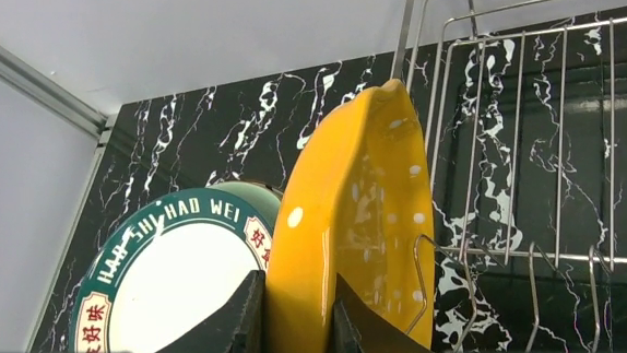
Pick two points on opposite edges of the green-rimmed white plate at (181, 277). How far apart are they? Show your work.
Physical size ≈ 21.0 cm
Edge pixels: (68, 344), (269, 189)
Size in pixels = √((269 - 68)² + (344 - 189)²) = 254 px
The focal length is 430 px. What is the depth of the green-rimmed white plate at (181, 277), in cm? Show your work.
Depth = focal length × physical size / size in pixels = 430 × 21.0 / 254 = 35.6 cm
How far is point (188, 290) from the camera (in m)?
0.35
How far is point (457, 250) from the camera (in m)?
0.33
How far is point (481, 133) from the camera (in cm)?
36.1
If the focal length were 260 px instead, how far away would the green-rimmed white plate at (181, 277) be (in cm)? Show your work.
Depth = focal length × physical size / size in pixels = 260 × 21.0 / 254 = 21.5 cm
